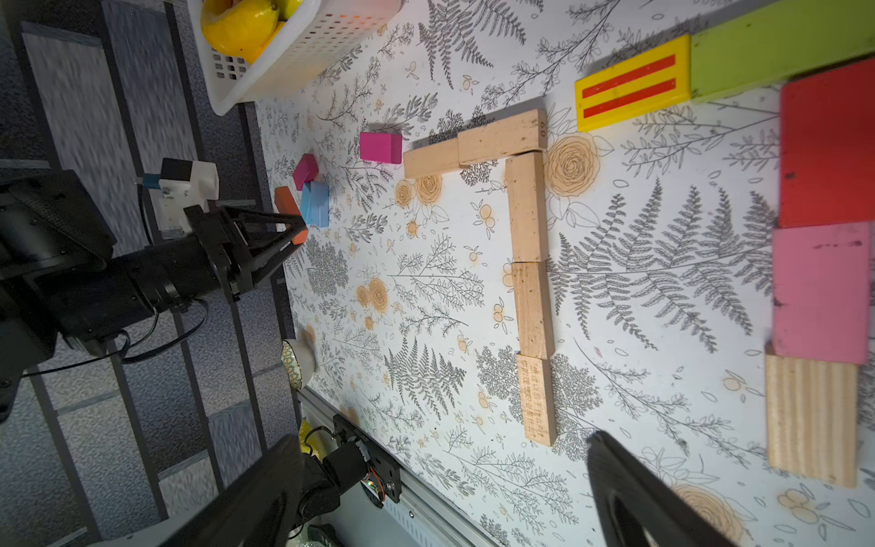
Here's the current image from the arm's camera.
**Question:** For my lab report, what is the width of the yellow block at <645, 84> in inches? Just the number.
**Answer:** 1.2

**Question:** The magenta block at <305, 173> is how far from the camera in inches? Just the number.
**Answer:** 18.8

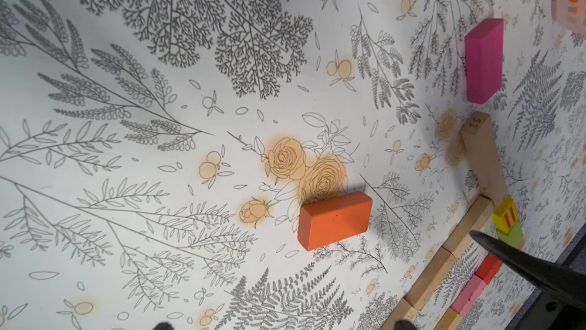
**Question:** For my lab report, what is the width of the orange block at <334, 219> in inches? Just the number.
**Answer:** 1.3

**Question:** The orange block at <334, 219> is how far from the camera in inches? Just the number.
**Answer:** 8.6

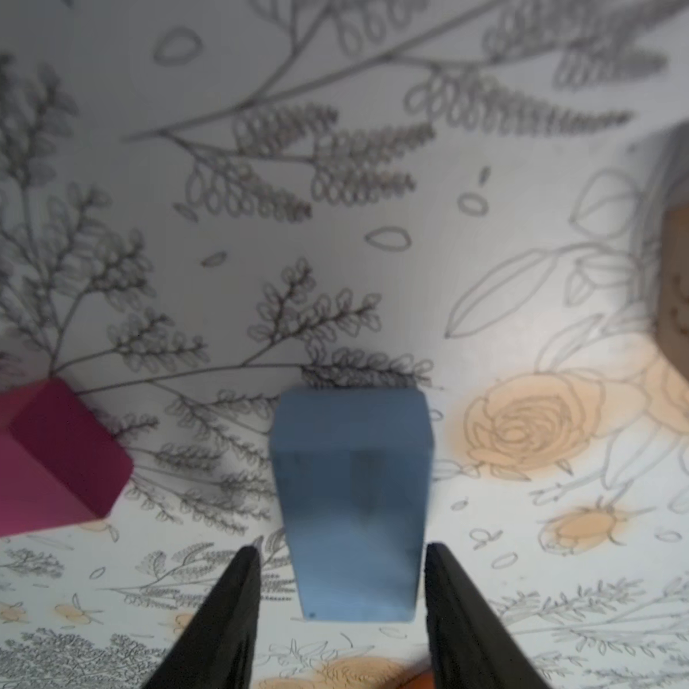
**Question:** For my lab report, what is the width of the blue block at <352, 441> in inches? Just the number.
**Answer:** 1.1

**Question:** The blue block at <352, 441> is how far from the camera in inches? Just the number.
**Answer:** 2.7

